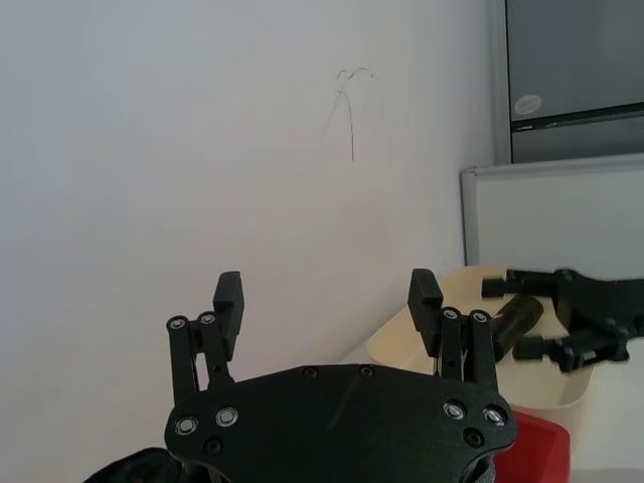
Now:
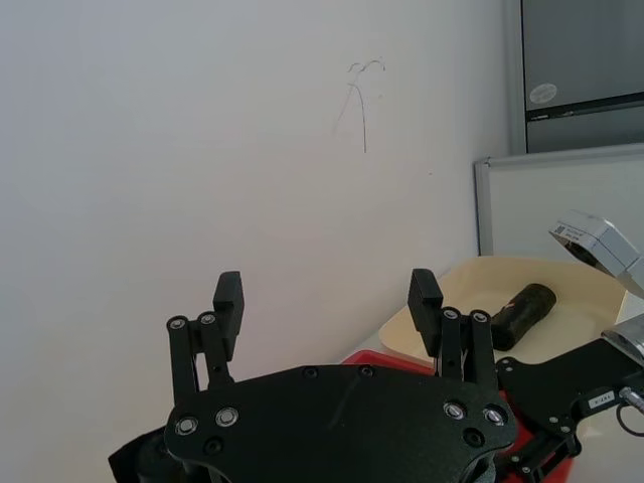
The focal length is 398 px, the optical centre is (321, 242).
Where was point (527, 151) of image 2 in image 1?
[512, 161]
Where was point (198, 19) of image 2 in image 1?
[182, 20]
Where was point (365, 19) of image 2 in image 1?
[354, 26]
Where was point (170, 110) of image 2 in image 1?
[151, 113]
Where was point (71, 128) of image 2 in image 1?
[42, 130]
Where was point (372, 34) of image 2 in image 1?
[361, 41]
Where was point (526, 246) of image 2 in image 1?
[512, 255]
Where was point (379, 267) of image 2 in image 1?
[367, 277]
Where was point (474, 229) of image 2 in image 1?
[460, 239]
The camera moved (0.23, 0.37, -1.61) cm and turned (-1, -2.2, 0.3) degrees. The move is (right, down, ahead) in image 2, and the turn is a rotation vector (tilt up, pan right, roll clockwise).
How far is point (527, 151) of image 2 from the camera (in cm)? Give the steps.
Same point in image 1: (512, 161)
Lens distortion: small
With the camera's turn undone = (512, 161) rotated by (1, 2.2, -0.3) degrees = (531, 151)
Shift in x = 531 - 527 = 4 px, too small to triangulate
Depth ≈ 126.7 cm
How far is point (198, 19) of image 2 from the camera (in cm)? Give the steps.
Same point in image 1: (182, 20)
Lens distortion: small
With the camera's turn undone = (182, 20) rotated by (1, 2.2, -0.3) degrees = (196, 14)
Shift in y = 14 - 19 = -5 px, too small to triangulate
Depth ≈ 41.4 cm
